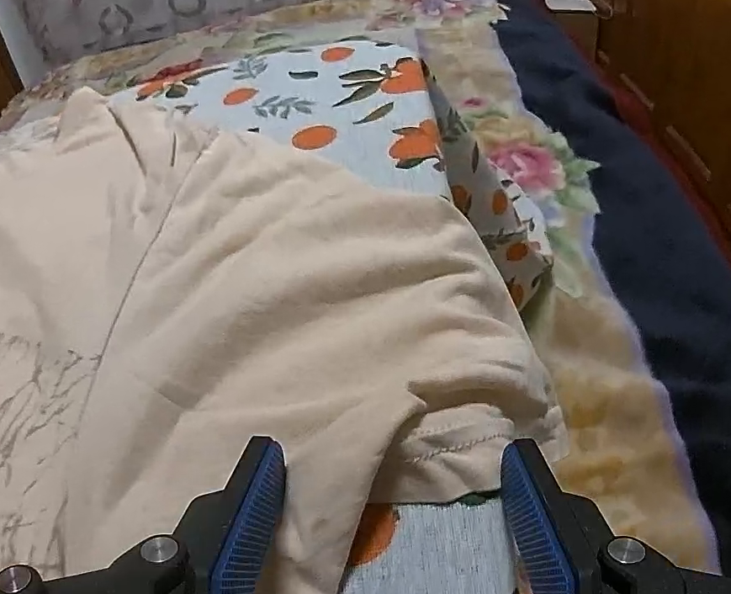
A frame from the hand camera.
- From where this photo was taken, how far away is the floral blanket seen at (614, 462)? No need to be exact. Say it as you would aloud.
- forty-two centimetres
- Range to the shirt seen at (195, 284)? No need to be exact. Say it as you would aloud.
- eighteen centimetres
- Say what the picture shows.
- The picture shows a robot gripper over a pale peach shirt spread on an orange-print cloth, with floral and dark blue fabrics around it.
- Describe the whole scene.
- A pale peach short-sleeved shirt lies on a light cloth printed with oranges and leaves. Beneath that is a yellowish floral fabric, with dark blue cloth and brown wooden furniture to the right. Two black gripper fingers with blue ridged pads reach in from the bottom edge.
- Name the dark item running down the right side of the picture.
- It is a dark navy blue cloth, which looks like a blanket.
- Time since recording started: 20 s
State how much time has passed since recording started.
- 20 seconds
